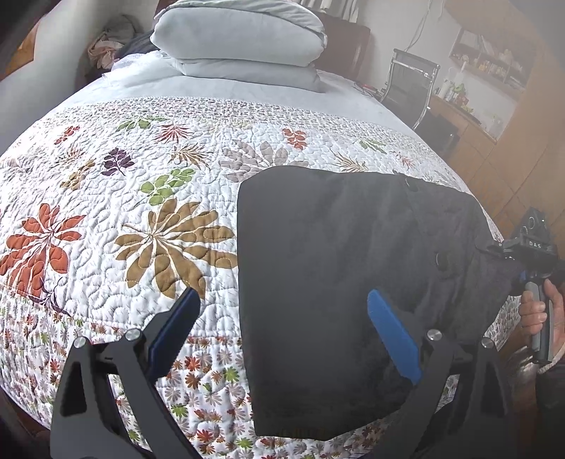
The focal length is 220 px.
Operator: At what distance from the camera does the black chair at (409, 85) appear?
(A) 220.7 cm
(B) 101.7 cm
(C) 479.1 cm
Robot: (B)
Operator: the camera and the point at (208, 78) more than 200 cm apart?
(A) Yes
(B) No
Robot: (B)
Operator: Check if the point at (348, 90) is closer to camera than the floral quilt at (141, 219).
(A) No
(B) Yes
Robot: (A)
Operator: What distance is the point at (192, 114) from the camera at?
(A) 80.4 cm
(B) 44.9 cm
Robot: (B)
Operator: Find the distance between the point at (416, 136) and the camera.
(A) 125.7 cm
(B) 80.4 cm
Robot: (B)
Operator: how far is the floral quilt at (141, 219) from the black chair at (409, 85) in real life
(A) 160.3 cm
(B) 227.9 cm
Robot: (A)
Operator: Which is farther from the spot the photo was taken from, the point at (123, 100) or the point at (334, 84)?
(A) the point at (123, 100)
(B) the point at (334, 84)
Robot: (B)
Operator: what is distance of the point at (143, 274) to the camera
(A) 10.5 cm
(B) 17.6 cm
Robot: (B)
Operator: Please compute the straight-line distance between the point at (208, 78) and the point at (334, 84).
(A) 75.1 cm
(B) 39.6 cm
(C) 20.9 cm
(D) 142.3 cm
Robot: (A)
